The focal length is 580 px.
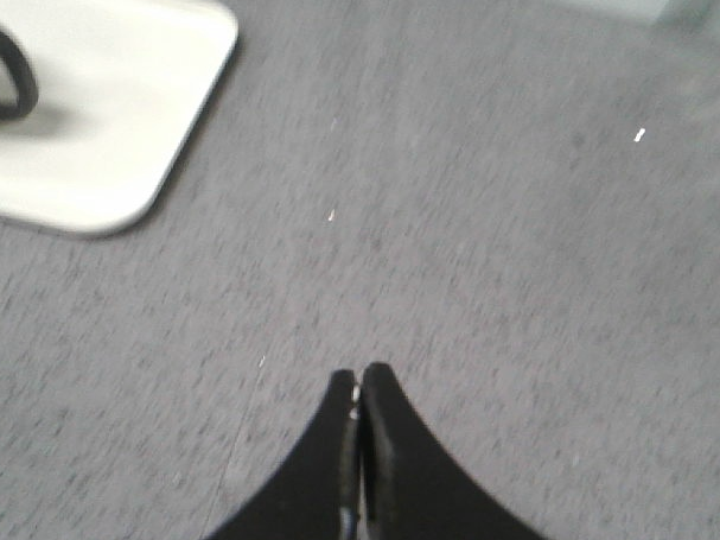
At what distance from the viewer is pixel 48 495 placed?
25.0cm

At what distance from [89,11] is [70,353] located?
0.957 ft

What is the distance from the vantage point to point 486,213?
0.373 meters

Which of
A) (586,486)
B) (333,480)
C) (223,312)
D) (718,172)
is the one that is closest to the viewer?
(333,480)

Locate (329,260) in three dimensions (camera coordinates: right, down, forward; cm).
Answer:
(-1.8, -0.6, 33.7)

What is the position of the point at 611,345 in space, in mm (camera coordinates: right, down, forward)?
(140, 42, 325)

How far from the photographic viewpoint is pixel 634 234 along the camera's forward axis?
1.236 ft

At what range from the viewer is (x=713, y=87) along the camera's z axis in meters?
0.488

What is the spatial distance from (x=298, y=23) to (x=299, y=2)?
0.030 meters

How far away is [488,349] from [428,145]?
0.160m

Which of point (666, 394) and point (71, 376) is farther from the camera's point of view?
point (666, 394)

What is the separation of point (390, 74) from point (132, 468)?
328mm

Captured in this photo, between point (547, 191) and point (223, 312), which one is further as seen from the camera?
point (547, 191)

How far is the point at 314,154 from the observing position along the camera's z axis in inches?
15.23

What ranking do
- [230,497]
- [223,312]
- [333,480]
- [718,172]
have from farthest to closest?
[718,172]
[223,312]
[230,497]
[333,480]

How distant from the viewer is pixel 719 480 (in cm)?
28.7

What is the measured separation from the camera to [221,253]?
332 mm

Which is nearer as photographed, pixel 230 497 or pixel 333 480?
pixel 333 480

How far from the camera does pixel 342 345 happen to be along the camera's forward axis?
306 mm

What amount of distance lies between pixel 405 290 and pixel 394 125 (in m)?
0.142

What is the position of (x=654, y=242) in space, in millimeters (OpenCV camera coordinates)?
(189, -18, 375)

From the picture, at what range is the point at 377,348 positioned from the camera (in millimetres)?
308

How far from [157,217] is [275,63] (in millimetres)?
168
